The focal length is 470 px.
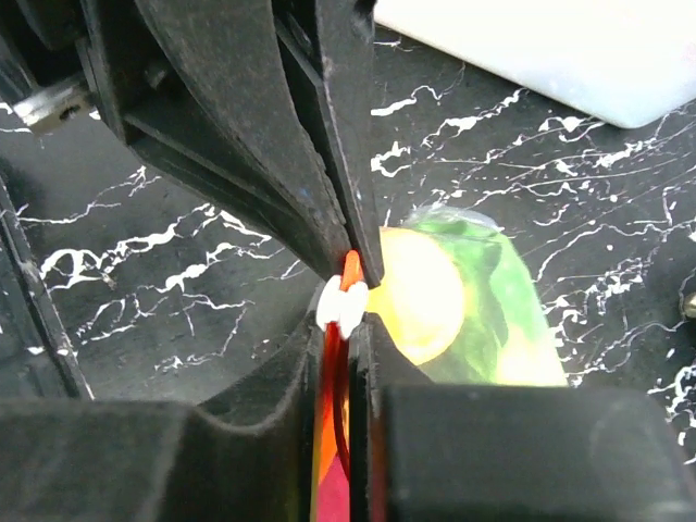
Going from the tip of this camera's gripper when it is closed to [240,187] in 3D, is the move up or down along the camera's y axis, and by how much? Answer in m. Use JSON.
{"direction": "up", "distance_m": 0.038}

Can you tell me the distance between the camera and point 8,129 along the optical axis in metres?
0.340

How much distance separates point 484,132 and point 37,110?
0.362 m

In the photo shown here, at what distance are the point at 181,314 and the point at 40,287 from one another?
3.59 inches

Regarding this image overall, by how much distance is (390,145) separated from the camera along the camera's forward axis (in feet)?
1.281

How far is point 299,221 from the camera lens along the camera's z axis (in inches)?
4.91

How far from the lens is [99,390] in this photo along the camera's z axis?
30.7 cm

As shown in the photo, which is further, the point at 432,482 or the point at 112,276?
the point at 112,276

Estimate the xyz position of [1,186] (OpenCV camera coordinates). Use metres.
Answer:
(-0.236, -0.051, 0.329)

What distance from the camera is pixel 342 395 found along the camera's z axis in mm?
128

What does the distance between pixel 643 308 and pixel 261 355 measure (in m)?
0.322

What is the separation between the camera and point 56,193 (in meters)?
0.334

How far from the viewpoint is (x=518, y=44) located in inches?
14.52

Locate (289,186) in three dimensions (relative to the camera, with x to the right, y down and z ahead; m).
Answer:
(-0.013, -0.017, 0.108)

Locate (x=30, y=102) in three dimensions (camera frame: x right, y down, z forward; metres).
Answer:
(-0.075, -0.038, 0.115)

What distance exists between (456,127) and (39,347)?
35.3cm

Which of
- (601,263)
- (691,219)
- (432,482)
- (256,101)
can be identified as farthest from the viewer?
(691,219)

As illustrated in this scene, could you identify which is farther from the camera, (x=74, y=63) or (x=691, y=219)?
(x=691, y=219)

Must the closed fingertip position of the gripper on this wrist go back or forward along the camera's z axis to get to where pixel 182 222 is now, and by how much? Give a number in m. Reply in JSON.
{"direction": "forward", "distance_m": 0.195}

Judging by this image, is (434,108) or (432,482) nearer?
(432,482)

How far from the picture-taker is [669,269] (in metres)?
0.409

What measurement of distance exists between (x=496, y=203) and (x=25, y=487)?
0.396 metres

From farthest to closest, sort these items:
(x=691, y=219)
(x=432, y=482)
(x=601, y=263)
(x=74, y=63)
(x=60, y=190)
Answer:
(x=691, y=219), (x=601, y=263), (x=60, y=190), (x=74, y=63), (x=432, y=482)

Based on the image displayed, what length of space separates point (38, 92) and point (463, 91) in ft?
1.206

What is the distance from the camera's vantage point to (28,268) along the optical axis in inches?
12.57

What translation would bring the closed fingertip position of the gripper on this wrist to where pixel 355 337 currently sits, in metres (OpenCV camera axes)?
(0.004, 0.002, -0.021)

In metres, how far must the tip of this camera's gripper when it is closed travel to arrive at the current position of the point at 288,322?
0.196
